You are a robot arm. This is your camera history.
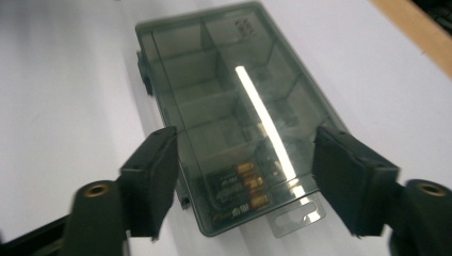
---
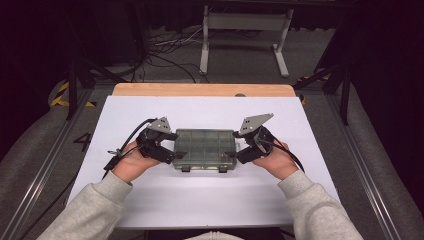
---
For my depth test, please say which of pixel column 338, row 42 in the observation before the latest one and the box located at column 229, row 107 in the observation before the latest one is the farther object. Pixel column 338, row 42 in the observation before the latest one.
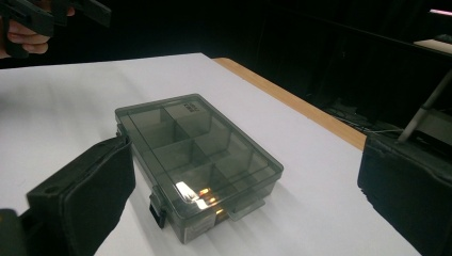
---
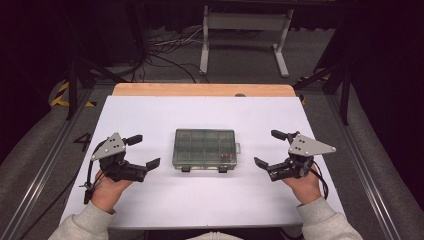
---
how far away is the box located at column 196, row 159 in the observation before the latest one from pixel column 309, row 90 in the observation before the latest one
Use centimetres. About 150.5 centimetres.
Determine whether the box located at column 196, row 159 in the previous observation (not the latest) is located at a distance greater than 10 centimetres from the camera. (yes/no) Yes.
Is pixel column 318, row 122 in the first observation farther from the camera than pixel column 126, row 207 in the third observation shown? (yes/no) No.
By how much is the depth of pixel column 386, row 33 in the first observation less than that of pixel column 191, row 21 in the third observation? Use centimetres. 51.9 centimetres.
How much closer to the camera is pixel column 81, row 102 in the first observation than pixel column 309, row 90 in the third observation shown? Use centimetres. 139.5 centimetres.
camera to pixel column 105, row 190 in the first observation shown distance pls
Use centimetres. About 6.6 centimetres.
